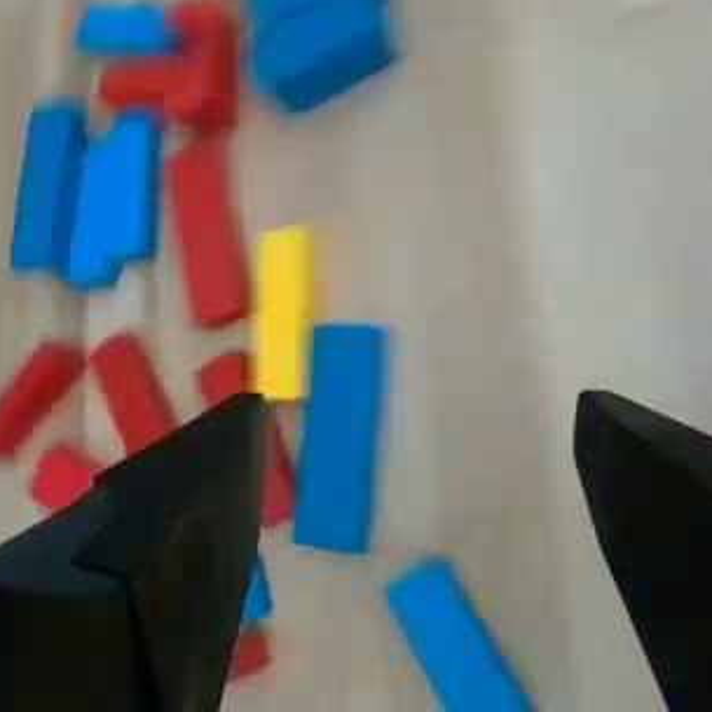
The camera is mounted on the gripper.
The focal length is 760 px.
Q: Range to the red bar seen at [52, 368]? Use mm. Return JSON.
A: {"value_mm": 380}
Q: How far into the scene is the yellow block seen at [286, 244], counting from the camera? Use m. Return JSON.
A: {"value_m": 0.334}
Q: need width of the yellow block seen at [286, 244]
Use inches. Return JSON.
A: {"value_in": 1.0}
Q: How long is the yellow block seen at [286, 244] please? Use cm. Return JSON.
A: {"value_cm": 7.5}
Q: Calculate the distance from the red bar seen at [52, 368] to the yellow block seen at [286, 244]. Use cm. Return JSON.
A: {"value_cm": 14.3}
